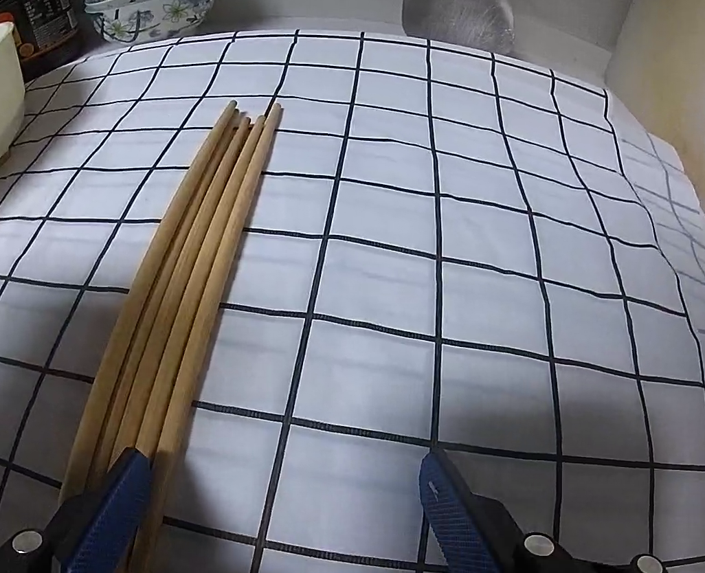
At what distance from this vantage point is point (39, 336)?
0.432 ft

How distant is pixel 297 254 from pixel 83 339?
3.50 inches

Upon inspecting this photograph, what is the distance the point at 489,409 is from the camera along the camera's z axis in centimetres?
13.4

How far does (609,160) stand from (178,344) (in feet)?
0.940

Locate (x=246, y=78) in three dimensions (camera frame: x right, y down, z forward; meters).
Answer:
(-0.064, -0.141, 0.252)

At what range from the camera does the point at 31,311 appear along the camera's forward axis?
0.138 meters

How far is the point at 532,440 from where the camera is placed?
0.128 metres

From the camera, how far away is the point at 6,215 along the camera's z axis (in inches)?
6.75

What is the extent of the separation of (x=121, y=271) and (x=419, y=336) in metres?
0.119

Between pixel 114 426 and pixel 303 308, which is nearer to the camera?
pixel 114 426

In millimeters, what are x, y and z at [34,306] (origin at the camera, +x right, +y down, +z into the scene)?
(-130, 3, 140)

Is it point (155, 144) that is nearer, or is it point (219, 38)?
point (155, 144)

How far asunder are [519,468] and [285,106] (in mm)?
220

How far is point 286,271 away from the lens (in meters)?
0.159

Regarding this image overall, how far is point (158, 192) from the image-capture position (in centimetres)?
18.3

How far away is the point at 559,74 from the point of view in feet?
0.868

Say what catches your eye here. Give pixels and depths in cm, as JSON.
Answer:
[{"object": "chopsticks", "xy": [185, 299], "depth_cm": 14.4}]

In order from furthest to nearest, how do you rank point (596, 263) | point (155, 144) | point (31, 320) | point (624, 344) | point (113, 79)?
point (113, 79) → point (155, 144) → point (596, 263) → point (624, 344) → point (31, 320)
